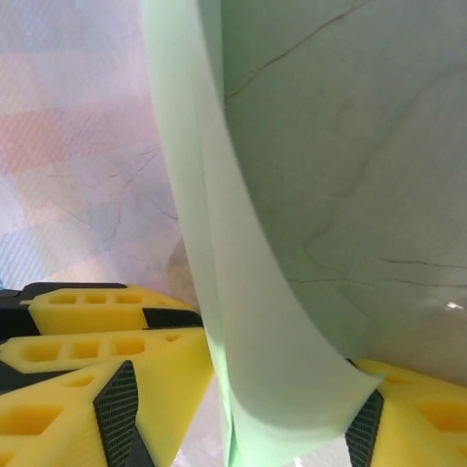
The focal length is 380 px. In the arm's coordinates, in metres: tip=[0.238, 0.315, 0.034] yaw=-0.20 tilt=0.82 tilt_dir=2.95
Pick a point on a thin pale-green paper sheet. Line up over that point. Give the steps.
Thin pale-green paper sheet: at (292, 394)
Going straight down, the gripper lands at: (277, 349)
Error right in the image: about 0.008 m
Error up in the image: about -0.009 m
Image right, in the arm's axes = (cos(yaw), sin(yaw)) = (cos(-0.20), sin(-0.20)) = (0.980, -0.199)
Image up, in the arm's axes = (-sin(yaw), cos(yaw)) = (0.199, 0.980)
Move = error right * image right + error up * image up = 0.008 * (0.980, -0.199) + (-0.009) * (0.199, 0.980) = (0.006, -0.010) m
Goal = tip + move = (0.238, 0.315) + (0.006, -0.010) = (0.244, 0.305) m
Distance to move = sqrt(0.006^2 + (-0.010)^2) = 0.012 m
Lined up already (within 0.02 m)? 0.012 < 0.02, so yes
